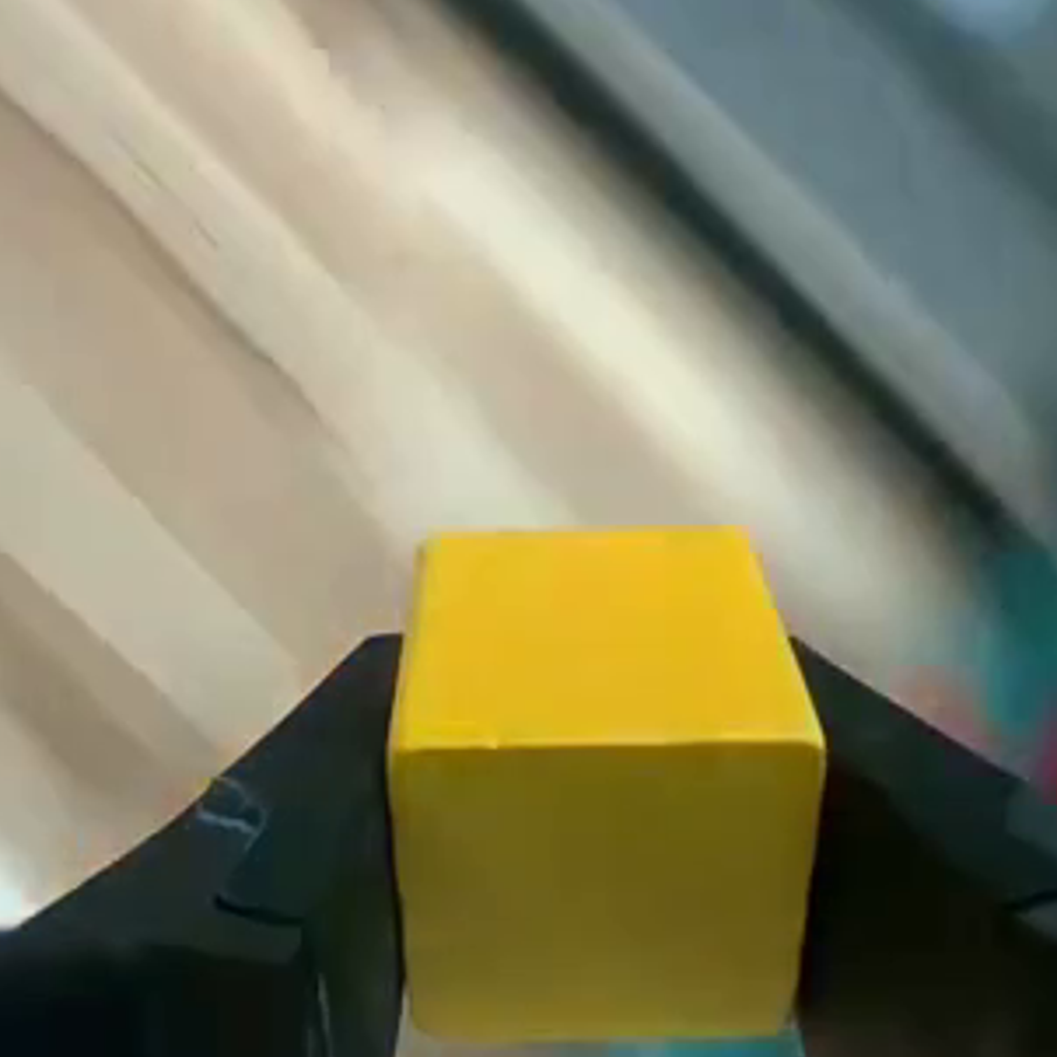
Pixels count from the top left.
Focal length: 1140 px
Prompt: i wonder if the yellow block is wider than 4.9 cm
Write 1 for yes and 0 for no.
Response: 0

